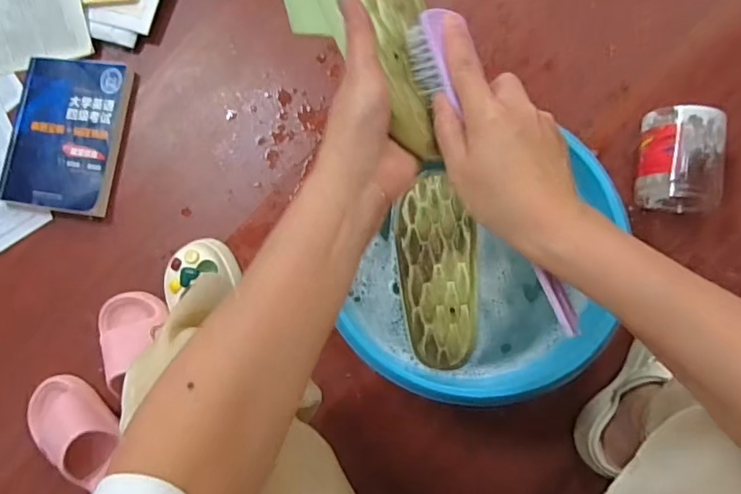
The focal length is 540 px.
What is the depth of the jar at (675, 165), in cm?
72.2
